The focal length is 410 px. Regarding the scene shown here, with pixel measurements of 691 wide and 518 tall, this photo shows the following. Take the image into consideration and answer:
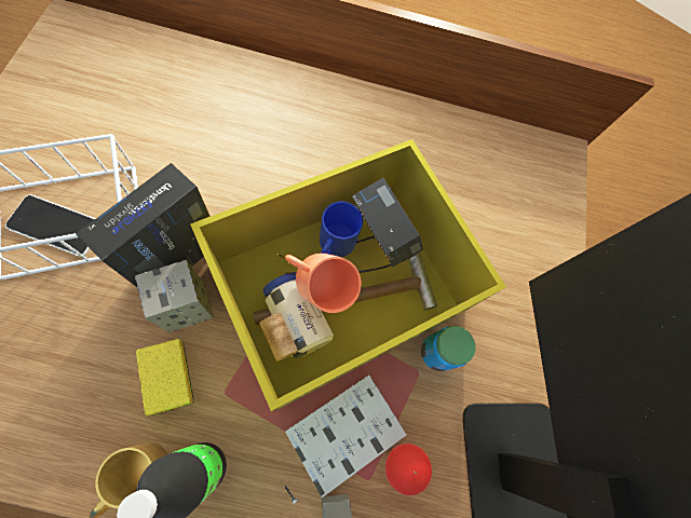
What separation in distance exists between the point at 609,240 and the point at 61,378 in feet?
2.791

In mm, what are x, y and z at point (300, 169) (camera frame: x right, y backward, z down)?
(-95, -875, -189)

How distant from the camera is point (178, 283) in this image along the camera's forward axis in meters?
0.637

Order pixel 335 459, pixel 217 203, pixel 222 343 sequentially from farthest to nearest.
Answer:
pixel 217 203 > pixel 222 343 > pixel 335 459

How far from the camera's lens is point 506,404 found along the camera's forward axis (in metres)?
0.747

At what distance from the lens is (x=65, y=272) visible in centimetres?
74.8

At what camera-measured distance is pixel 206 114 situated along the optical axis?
0.895 metres

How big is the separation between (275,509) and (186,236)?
46.4 cm

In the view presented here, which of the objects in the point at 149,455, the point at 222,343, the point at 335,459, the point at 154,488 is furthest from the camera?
the point at 222,343

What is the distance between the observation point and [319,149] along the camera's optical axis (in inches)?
35.34

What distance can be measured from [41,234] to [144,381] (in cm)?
34.6

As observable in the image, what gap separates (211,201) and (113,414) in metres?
0.417

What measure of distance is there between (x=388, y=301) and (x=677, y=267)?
1.514 feet

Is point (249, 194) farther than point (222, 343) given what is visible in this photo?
Yes

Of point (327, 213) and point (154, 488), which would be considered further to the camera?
point (327, 213)

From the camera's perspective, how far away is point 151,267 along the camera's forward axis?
66.1 cm

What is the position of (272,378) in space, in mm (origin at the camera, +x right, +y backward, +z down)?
(-128, -724, 209)

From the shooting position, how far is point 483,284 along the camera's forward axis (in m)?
0.690

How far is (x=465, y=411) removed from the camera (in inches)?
28.94

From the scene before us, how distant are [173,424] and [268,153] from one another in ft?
1.804

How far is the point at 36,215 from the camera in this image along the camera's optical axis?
0.770m

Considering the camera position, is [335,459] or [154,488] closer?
[154,488]

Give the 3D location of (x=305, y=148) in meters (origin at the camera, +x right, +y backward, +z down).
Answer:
(-0.088, -0.894, -0.240)
